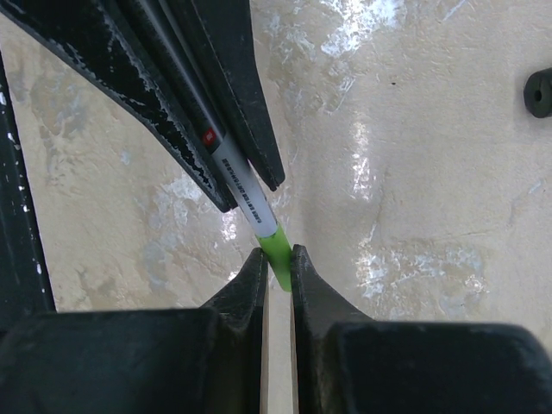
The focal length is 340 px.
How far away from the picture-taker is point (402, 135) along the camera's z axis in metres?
0.202

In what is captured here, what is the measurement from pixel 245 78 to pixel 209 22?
14mm

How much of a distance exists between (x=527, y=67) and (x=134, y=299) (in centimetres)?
28.5

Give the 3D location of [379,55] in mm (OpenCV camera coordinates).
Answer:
(56, -91, 195)

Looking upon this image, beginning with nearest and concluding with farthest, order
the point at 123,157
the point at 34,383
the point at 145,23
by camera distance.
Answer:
the point at 34,383, the point at 145,23, the point at 123,157

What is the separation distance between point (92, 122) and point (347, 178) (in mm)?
166

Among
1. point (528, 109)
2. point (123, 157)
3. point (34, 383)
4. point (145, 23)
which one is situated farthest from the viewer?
point (123, 157)

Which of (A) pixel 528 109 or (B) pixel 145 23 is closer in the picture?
(B) pixel 145 23

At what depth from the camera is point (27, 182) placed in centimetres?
22.5

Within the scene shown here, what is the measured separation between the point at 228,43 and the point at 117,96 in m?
0.025

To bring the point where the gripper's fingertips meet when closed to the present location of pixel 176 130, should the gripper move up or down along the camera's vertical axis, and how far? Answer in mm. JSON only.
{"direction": "up", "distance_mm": 37}

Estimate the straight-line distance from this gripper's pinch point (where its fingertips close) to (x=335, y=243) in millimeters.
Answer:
76

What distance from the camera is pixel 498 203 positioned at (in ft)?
0.671

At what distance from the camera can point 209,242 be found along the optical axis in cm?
22.4

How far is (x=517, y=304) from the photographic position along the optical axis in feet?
0.704

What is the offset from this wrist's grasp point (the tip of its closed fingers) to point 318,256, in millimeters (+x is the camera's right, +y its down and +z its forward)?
(25, 11, 70)

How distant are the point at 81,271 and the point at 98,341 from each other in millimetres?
241

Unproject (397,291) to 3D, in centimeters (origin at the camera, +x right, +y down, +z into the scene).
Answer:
(7.4, 5.1, 21.9)

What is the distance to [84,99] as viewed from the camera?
21.4 cm

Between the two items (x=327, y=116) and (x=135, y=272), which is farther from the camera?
(x=135, y=272)

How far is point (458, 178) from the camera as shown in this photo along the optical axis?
0.204 metres

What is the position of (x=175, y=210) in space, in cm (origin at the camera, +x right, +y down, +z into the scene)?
(-7.0, -0.1, 22.2)

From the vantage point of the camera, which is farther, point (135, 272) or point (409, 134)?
point (135, 272)

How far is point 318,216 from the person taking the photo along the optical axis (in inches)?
8.45

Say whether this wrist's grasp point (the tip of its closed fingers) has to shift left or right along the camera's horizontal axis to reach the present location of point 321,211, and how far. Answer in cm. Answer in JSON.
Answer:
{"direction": "right", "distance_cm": 2.6}

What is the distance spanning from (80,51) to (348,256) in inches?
7.28

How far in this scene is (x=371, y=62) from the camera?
196mm
